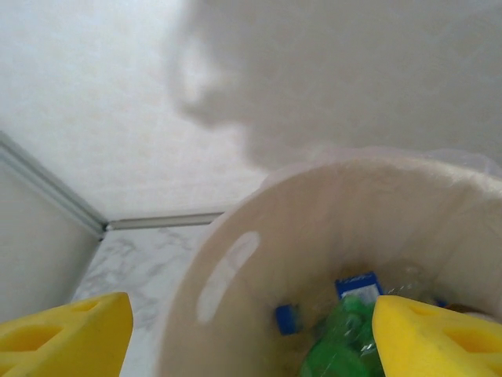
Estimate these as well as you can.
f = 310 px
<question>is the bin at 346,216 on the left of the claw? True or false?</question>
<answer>False.</answer>
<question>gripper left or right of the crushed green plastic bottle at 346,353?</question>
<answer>Left.</answer>
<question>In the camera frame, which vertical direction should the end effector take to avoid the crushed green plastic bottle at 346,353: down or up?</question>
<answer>Up.</answer>
